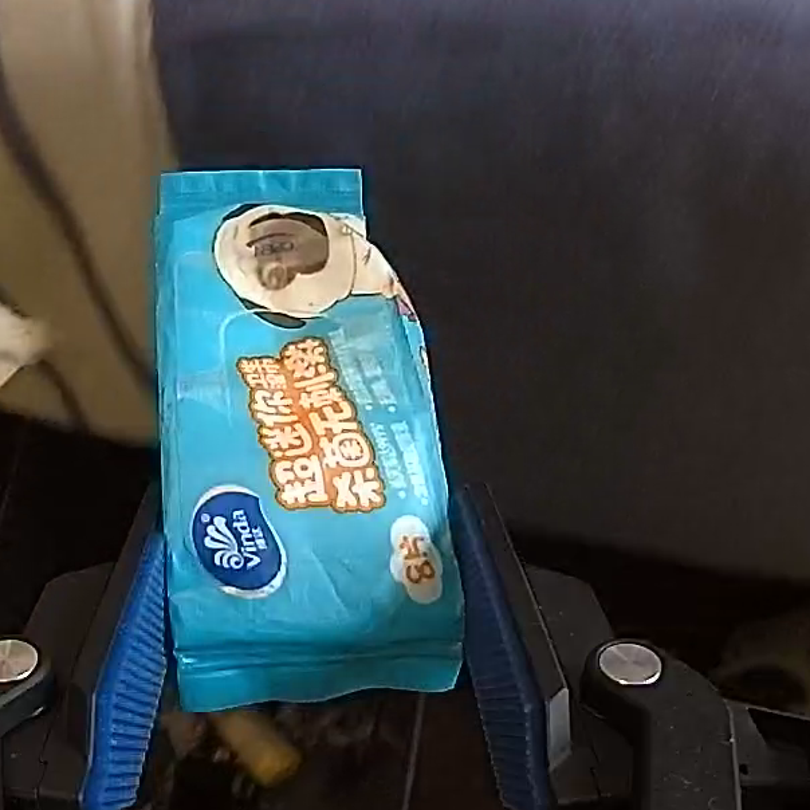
**Question:** How wide does the hand have to open to take the blue packet? Use a full sentence.
**Answer:** The true width of the blue packet is 0.041 metres.

**Question:** Find the depth of the blue packet. Use a full sentence.
**Answer:** The camera is separated from the blue packet by 0.105 metres.

